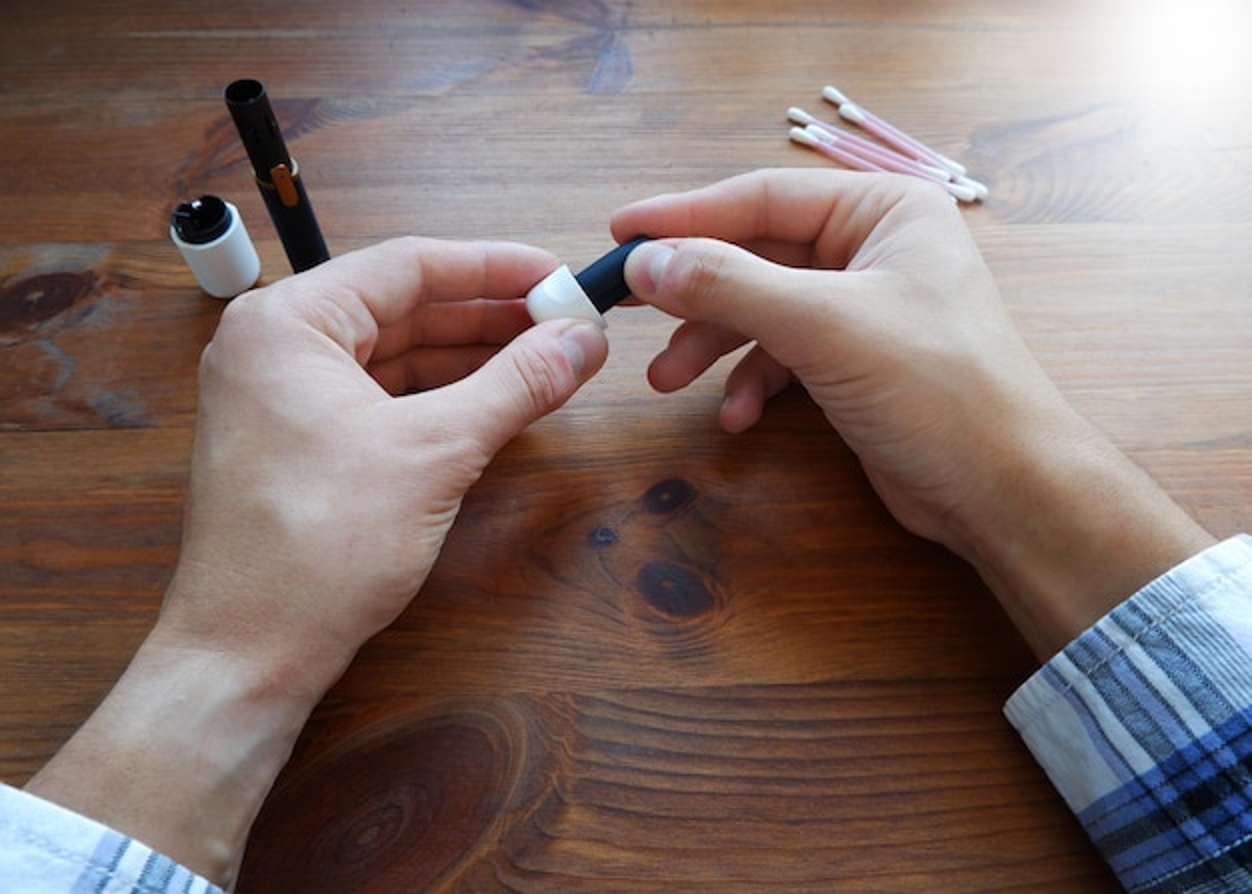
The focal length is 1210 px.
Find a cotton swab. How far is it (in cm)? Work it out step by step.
Pixel: (869, 165)
Edge pixels: (793, 133), (977, 197)
Size in pixels = sqrt((977 - 793)^2 + (197 - 133)^2) = 195 px
Physical size: about 6.7 cm
Distance from the camera = focal length * physical size / size in pixels = 1210 * 6.7 / 195 = 41.6 cm
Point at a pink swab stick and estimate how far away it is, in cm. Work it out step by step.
Pixel: (895, 165)
Edge pixels: (805, 129), (977, 197)
Size in pixels = sqrt((977 - 805)^2 + (197 - 129)^2) = 185 px
Physical size: about 6.3 cm
Distance from the camera = focal length * physical size / size in pixels = 1210 * 6.3 / 185 = 41.2 cm
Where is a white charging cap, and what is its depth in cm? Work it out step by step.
Pixel: (215, 247)
Edge pixels: (189, 203), (243, 291)
Size in pixels = sqrt((243 - 189)^2 + (291 - 203)^2) = 103 px
Physical size: about 3.1 cm
Distance from the camera = focal length * physical size / size in pixels = 1210 * 3.1 / 103 = 36.4 cm
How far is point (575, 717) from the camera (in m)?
0.309
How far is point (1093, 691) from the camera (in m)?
0.294
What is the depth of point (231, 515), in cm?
29.6
